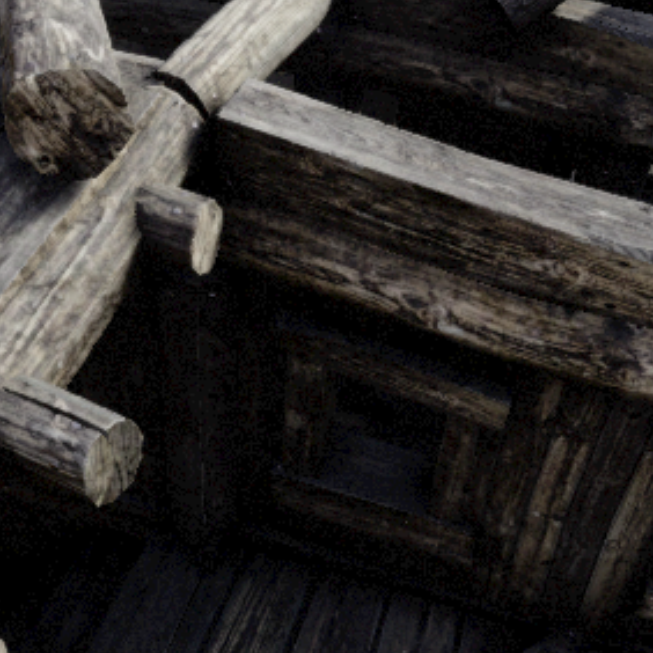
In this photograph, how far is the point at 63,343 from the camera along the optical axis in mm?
2781

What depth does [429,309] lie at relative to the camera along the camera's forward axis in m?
3.54

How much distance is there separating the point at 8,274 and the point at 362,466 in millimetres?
2683

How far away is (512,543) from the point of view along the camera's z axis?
4.53 meters

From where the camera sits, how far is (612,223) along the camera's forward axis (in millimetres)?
3232

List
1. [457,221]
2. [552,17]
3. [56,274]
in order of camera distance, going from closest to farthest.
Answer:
[56,274]
[457,221]
[552,17]

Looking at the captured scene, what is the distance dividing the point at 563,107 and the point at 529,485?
272cm

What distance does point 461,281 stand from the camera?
137 inches

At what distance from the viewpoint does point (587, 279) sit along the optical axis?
3.26m

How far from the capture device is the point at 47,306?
2762mm

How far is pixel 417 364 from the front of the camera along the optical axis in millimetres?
3889

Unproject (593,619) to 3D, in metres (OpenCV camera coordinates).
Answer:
(1.76, 1.92, 4.67)

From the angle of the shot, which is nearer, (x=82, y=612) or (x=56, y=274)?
(x=56, y=274)

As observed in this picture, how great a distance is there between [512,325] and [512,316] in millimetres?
44

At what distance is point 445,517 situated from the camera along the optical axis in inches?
178

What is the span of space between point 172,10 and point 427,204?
337 centimetres

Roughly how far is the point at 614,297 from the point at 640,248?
0.26 meters

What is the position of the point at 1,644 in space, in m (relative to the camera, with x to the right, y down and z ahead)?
(-0.90, 0.90, 2.17)

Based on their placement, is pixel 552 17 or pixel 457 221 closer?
pixel 457 221

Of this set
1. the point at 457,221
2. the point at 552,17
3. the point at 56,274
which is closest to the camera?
the point at 56,274

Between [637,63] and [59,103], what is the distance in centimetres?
391

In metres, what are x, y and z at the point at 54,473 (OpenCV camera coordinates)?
(-0.86, 0.47, 2.46)
